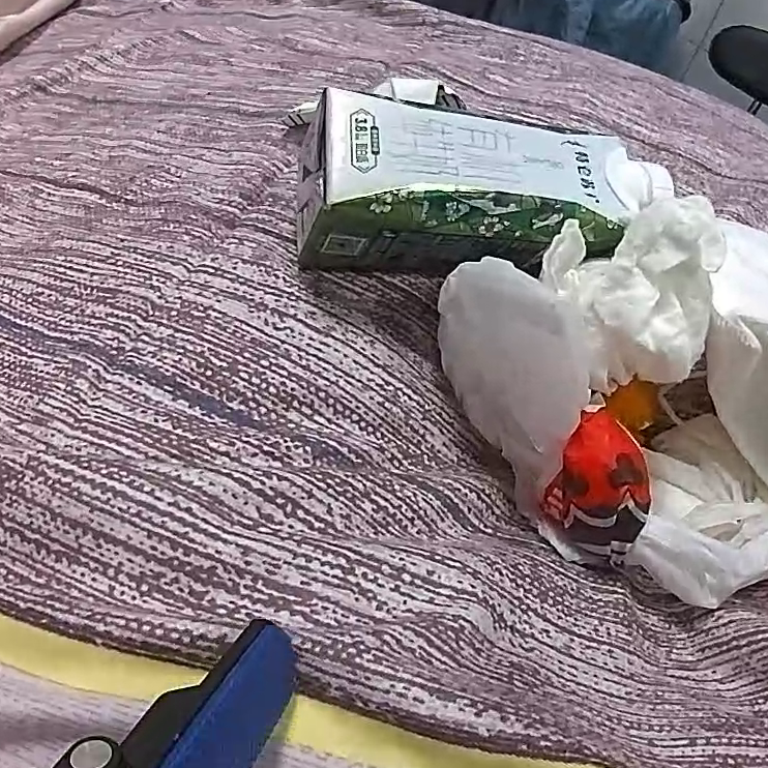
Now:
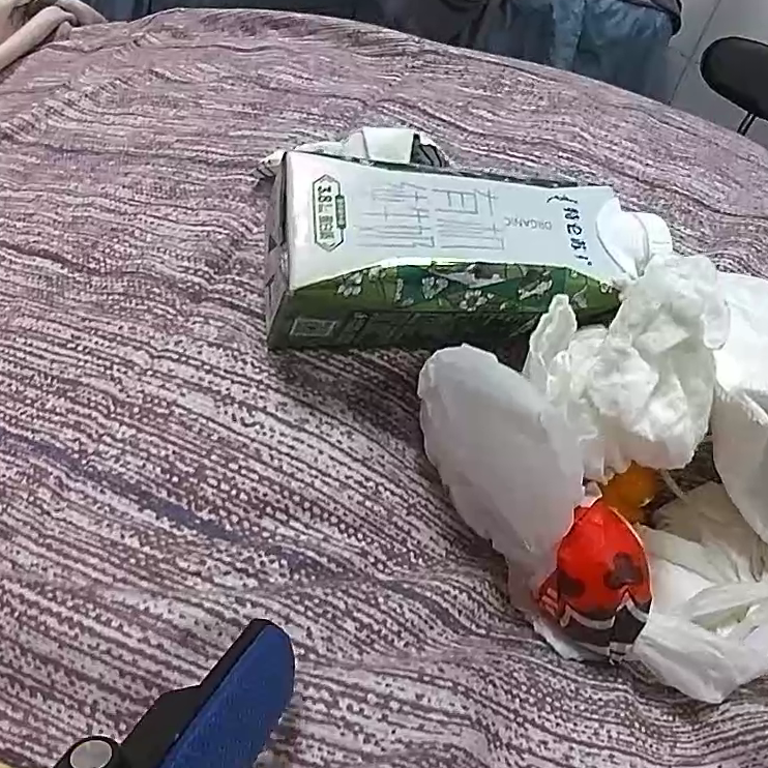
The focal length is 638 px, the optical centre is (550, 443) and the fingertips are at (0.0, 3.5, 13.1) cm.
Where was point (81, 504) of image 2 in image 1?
[117, 394]
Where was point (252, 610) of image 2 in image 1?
[276, 483]
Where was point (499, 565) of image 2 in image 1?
[506, 473]
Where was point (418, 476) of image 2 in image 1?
[434, 387]
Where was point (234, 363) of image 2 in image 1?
[267, 278]
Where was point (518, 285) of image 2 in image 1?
[532, 215]
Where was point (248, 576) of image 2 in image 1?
[274, 458]
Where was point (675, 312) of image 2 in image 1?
[675, 236]
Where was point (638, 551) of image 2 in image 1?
[638, 455]
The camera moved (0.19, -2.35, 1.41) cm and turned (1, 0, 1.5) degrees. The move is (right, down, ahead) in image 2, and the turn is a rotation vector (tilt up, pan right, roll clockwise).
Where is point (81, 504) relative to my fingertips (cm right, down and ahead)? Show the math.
Match in image 1: (117, 394)
Lens distortion: too large to triangulate
Depth by eye ≈ 12.9 cm
Right of the camera ≈ -11.9 cm
Down from the camera ≈ 1.5 cm
Offset = (right, down, depth) - fingertips = (-11.9, 1.5, 12.9) - (0.0, 3.5, 13.1) = (-11.9, -2.0, -0.2) cm
Would the fingertips close on that exact spot? no
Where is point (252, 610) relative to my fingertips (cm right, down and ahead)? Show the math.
Match in image 1: (276, 483)
Lens distortion: too large to triangulate
Depth by eye ≈ 12.9 cm
Right of the camera ≈ -6.7 cm
Down from the camera ≈ 3.8 cm
Offset = (right, down, depth) - fingertips = (-6.7, 3.8, 12.9) - (0.0, 3.5, 13.1) = (-6.7, 0.3, -0.2) cm
Would the fingertips close on that exact spot? no
